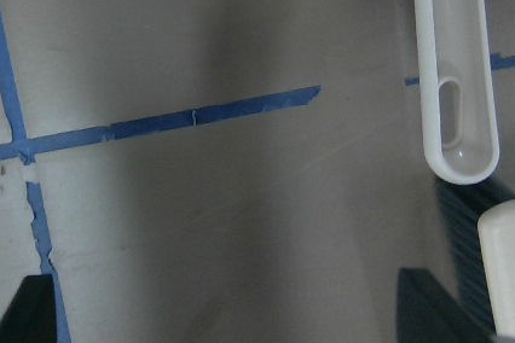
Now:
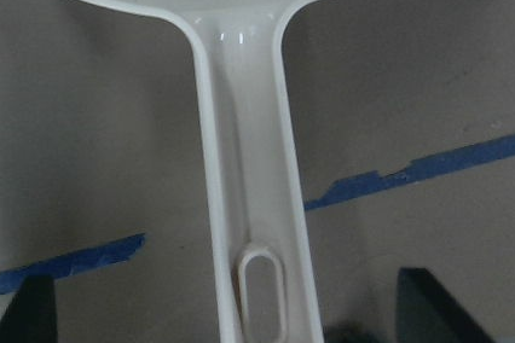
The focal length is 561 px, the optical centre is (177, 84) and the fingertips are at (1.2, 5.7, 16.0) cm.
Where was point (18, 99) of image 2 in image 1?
out of view
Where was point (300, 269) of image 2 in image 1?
[482, 90]
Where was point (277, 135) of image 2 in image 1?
[472, 2]
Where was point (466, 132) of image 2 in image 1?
out of view
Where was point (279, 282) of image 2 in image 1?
[461, 101]
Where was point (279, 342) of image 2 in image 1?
[456, 141]
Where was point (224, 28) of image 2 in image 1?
out of view
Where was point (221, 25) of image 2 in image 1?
out of view
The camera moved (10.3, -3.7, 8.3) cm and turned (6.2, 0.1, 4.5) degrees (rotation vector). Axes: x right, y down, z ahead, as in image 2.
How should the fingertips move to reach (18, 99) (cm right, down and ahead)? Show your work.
Same point in image 1: out of view, so can't triangulate
Estimated depth: about 25.5 cm
Right of the camera = (x - centre x) * depth / focal length = (18 - 177) * 25.5 / 561 = -7.2 cm
Down from the camera = (y - centre y) * depth / focal length = (99 - 84) * 25.5 / 561 = 0.7 cm
From the fingertips = (right, down, depth) - fingertips = (-7.2, 0.7, 25.5) - (1.2, 5.7, 16.0) = (-8.4, -5.0, 9.5) cm
If I closed now, would that point be between the fingertips? no
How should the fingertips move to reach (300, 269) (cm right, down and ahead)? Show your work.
Same point in image 1: (482, 90)
Lens distortion: small
Corrected for the turn = (482, 90) rotated by (-6.2, -0.1, -4.5) degrees = (484, 127)
Disparity in x = 484 - 300 = 184 px
Pixels from centre = 484 - 177 = 307 px
Depth = (focal length * move right - pixels from centre * move ahead) / disparity = (561 * 10.3 - 307 * 8.3) / 184 = (5778.3 - 2548.1) / 184 = 3230.2 / 184 = 17.6 cm
Right of the camera = (x - centre x) * depth / focal length = (300 - 177) * 17.6 / 561 = 3.9 cm
Down from the camera = (y - centre y) * depth / focal length = (269 - 84) * 17.6 / 561 = 5.8 cm
From the fingertips = (right, down, depth) - fingertips = (3.9, 5.8, 17.6) - (1.2, 5.7, 16.0) = (2.7, 0.1, 1.6) cm
If I closed now, would that point be between the fingertips? no
